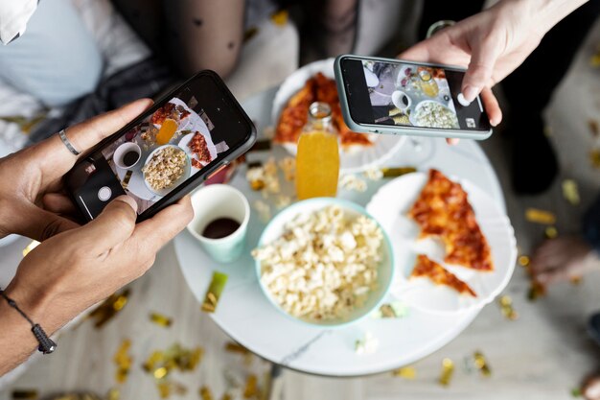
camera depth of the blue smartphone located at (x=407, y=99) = 72.5 centimetres
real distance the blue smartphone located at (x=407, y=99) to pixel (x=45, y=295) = 39.3 centimetres
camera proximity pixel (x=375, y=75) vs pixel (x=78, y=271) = pixel (x=78, y=271)
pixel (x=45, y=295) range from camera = 59.5 centimetres
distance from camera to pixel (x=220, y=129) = 66.2 centimetres
